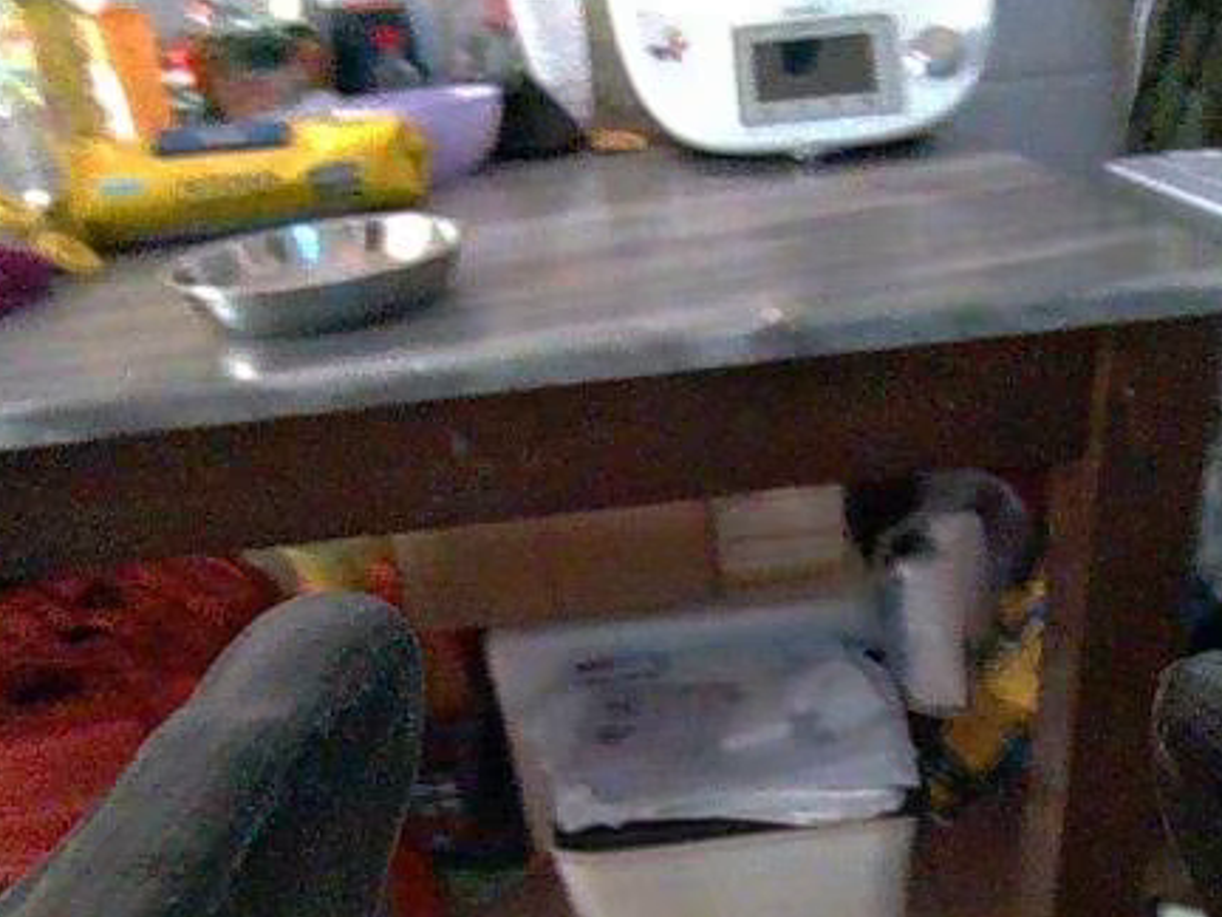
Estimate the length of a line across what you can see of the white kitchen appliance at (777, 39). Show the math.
Physical span ≈ 27.3 cm
Edges: (615, 39), (988, 39)
Span in the image = 988 − 615 = 373 px
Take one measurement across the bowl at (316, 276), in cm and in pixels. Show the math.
Physical span ≈ 12.8 cm
Edges: (188, 298), (456, 253)
Span in the image = √((456 − 188)² + (298 − 253)²) = 272 px
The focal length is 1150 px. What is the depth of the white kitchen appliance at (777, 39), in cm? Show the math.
Depth = focal length × physical span / span in the image = 1150 × 27.3 / 373 = 84.2 cm
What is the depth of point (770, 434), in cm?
55.0
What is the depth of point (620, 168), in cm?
89.7
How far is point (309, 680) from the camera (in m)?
0.08
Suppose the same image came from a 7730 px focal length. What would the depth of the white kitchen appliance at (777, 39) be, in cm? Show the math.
Depth = focal length × physical span / span in the image = 7730 × 27.3 / 373 = 565.8 cm
